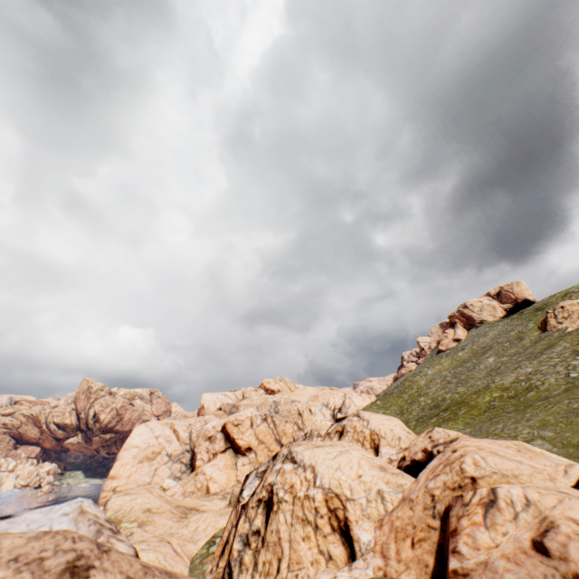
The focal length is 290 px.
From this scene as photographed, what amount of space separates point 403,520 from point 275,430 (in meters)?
60.0

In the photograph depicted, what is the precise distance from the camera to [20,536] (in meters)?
6.36

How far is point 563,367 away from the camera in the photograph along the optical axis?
41281 millimetres

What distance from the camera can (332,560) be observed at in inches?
525

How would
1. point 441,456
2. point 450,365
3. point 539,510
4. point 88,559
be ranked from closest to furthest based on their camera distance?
point 88,559 < point 539,510 < point 441,456 < point 450,365

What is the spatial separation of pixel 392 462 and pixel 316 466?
430 inches

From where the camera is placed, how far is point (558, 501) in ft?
26.9

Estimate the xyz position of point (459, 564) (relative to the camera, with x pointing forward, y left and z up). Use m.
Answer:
(8.45, -4.95, -8.01)

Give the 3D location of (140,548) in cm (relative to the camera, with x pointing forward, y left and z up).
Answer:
(1808, 929, -1619)

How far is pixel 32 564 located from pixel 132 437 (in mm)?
80323

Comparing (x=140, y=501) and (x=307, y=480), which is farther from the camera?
(x=140, y=501)

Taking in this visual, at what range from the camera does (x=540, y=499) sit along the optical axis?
27.8ft

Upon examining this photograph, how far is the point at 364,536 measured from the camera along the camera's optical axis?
12.9m

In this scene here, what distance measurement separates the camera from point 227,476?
59.1 m

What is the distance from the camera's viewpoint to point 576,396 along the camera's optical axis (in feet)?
82.6

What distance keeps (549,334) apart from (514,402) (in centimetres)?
3878

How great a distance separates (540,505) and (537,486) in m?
2.12

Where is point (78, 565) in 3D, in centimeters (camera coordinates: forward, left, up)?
(628, 458, -600)

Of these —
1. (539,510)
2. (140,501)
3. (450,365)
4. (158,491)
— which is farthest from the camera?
(450,365)

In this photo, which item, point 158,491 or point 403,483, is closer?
point 403,483

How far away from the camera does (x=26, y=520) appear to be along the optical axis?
8914mm

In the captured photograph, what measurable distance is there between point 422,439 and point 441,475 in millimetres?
9297

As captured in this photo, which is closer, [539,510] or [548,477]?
[539,510]
